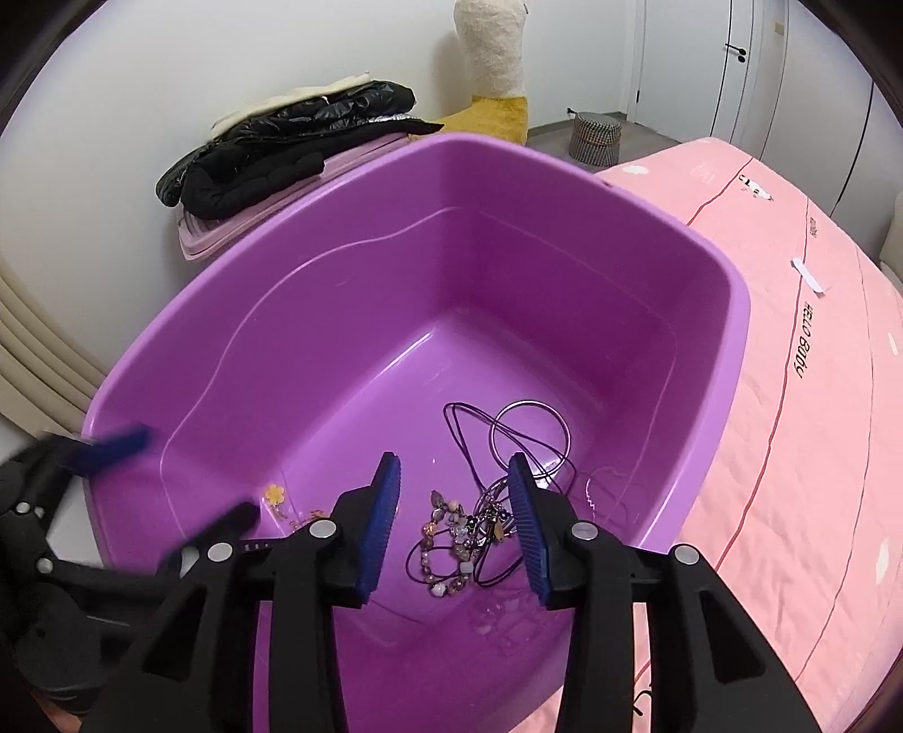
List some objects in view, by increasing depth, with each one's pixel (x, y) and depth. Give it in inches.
1. beaded bracelet: [471, 534], 10.1 in
2. purple plastic tub: [490, 274], 12.0 in
3. black folded jacket: [261, 136], 23.4 in
4. black folded jacket: [232, 177], 23.6 in
5. woven gray basket: [595, 140], 51.2 in

